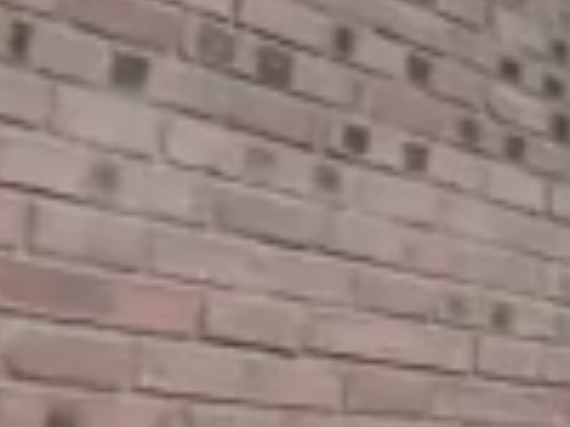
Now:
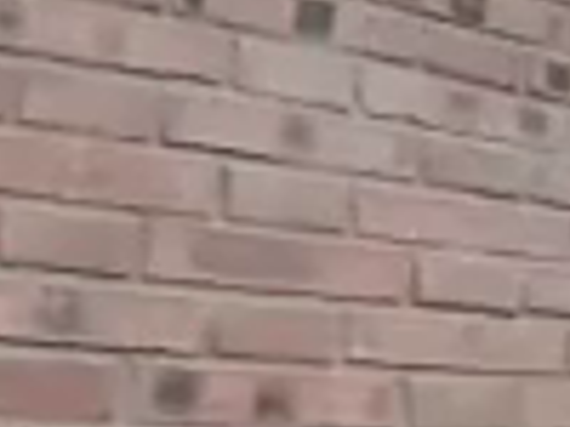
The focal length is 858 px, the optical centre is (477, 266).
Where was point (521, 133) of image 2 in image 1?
[314, 189]
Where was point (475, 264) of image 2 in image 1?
[261, 306]
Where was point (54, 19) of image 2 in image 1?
out of view
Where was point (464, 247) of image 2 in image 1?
[251, 290]
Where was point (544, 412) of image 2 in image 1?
out of view
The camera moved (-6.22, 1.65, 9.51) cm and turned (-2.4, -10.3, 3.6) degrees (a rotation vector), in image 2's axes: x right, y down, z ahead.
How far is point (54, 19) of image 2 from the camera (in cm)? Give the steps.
In image 1: out of view, so can't triangulate
Depth by eye ≈ 65.8 cm
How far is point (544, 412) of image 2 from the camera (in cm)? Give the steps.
In image 1: out of view, so can't triangulate
Depth by eye ≈ 84.2 cm
